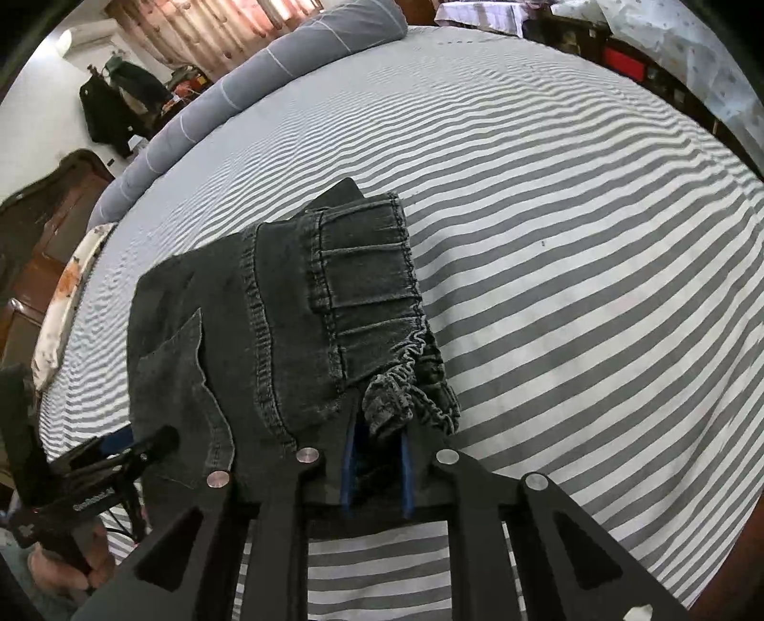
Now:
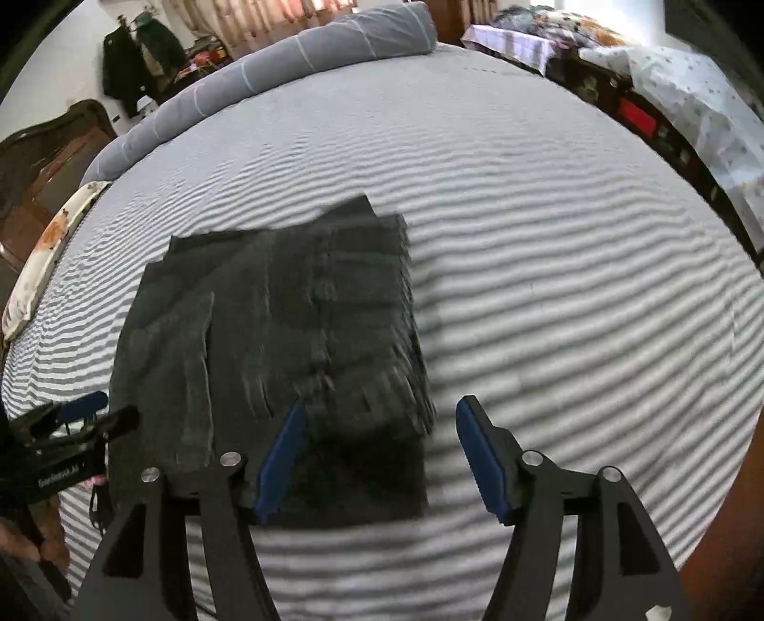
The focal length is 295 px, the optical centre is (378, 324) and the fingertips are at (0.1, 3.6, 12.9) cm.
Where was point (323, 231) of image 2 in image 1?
[308, 221]
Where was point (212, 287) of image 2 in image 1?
[199, 303]
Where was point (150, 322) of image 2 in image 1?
[154, 347]
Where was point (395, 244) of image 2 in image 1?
[388, 220]
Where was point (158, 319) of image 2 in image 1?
[161, 343]
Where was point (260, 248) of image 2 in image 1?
[243, 251]
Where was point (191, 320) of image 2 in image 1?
[186, 343]
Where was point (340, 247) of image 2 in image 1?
[327, 235]
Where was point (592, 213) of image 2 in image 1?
[593, 155]
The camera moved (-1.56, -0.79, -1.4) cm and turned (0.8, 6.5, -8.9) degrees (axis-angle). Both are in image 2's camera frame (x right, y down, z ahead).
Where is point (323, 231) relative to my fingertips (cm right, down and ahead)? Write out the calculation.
In image 1: (308, 221)
Lens distortion: small
Corrected for the turn = (308, 221) rotated by (-0.8, -6.5, 8.9) degrees = (289, 210)
Disparity in x = 289 - 323 = -34 px
Pixels from centre = 289 - 378 = -89 px
Depth = (focal length * move right - pixels from centre * move ahead) / disparity = (295 * (-1.56) - (-89) * (-1.4)) / (-34) = (-460.2 - 124.6) / (-34) = -584.8 / (-34) = 17.2 cm
Right of the camera: about -3.3 cm
Down from the camera: about -5.7 cm
Offset = (right, down, depth) - fingertips = (-3.3, -5.7, 17.2) - (0.1, 3.6, 12.9) = (-3.4, -9.3, 4.3) cm
Between the fingers? no
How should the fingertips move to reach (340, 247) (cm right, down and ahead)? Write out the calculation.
In image 1: (327, 235)
Lens distortion: small
Corrected for the turn = (327, 235) rotated by (-0.8, -6.5, 8.9) degrees = (307, 228)
Disparity in x = 307 - 340 = -33 px
Pixels from centre = 307 - 378 = -71 px
Depth = (focal length * move right - pixels from centre * move ahead) / disparity = (295 * (-1.56) - (-71) * (-1.4)) / (-33) = (-460.2 - 99.4) / (-33) = -559.6 / (-33) = 17.0 cm
Right of the camera: about -2.2 cm
Down from the camera: about -4.6 cm
Offset = (right, down, depth) - fingertips = (-2.2, -4.6, 17.0) - (0.1, 3.6, 12.9) = (-2.3, -8.2, 4.1) cm
Between the fingers? no
